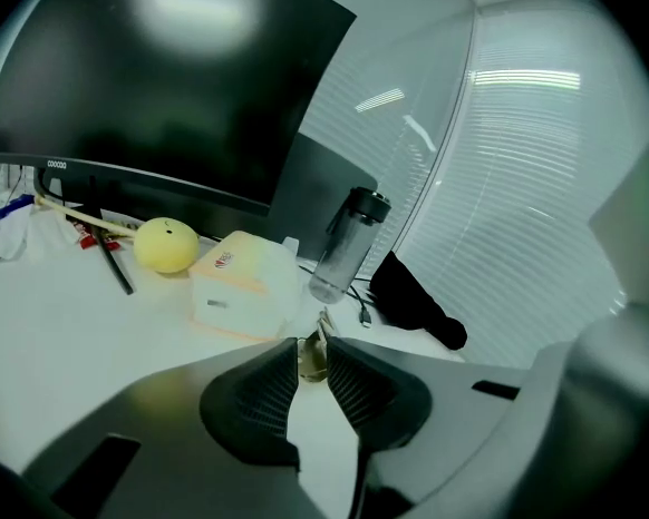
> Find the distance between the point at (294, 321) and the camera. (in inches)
9 inches.
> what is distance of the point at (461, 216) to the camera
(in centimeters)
42 centimeters.
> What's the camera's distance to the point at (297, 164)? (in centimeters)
28 centimeters.
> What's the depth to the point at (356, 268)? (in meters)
0.28 meters.
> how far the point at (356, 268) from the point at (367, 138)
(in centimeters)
33 centimeters.
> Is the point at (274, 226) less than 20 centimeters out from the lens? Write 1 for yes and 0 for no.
0
